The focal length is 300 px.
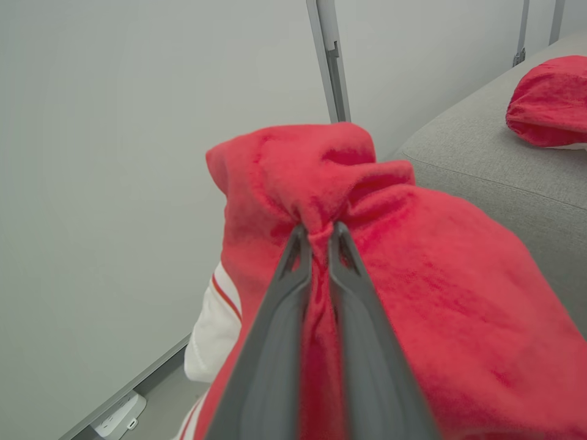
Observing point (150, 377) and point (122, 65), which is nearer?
point (122, 65)

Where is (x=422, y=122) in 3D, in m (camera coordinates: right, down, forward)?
(0.432, -0.327, 0.949)

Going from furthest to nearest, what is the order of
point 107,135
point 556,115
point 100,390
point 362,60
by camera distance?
point 362,60
point 100,390
point 107,135
point 556,115

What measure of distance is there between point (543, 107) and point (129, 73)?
58.2 cm

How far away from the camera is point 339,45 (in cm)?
65.1

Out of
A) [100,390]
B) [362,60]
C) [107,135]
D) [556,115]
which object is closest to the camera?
[556,115]

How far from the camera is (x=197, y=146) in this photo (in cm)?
54.6

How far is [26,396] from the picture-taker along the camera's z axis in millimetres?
521

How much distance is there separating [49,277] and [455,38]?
1201 millimetres

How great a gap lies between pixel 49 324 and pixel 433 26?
1128mm

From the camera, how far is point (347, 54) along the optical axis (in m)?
0.672

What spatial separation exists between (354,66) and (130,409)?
0.900 meters

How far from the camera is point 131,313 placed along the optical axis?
58.3 cm

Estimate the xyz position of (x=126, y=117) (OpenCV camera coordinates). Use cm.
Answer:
(-25.1, -15.5, 46.9)

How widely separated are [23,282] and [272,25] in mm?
580

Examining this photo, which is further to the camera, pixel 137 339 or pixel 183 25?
pixel 137 339

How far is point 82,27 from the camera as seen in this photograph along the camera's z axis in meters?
0.402

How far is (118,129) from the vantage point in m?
0.469

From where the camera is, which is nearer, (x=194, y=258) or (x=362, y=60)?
(x=194, y=258)

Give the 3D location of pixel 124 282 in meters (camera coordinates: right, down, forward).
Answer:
(-0.294, 0.109, 0.555)

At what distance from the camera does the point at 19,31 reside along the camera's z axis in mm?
369

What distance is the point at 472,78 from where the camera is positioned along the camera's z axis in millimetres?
1041

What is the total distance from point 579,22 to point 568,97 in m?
1.212
